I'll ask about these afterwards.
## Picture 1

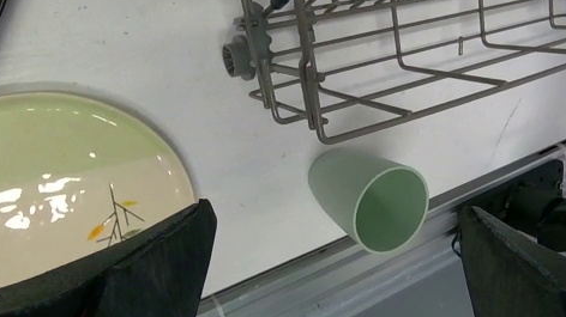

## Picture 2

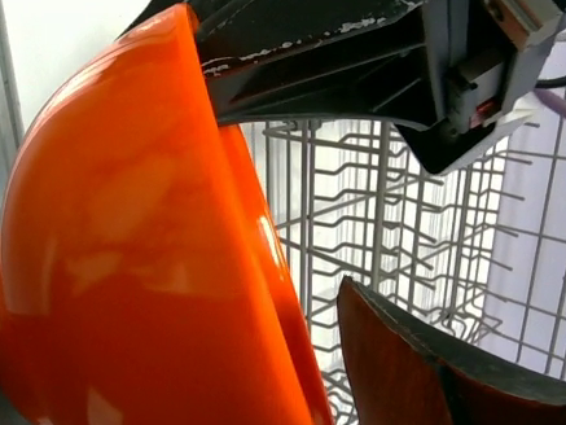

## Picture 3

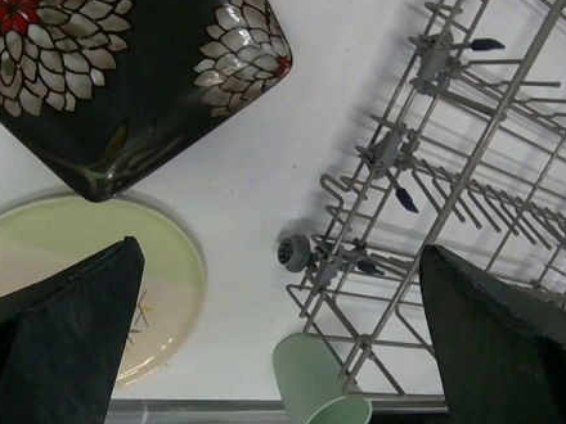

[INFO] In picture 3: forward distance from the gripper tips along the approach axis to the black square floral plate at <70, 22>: 21.1 cm
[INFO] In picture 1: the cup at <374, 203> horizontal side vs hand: right
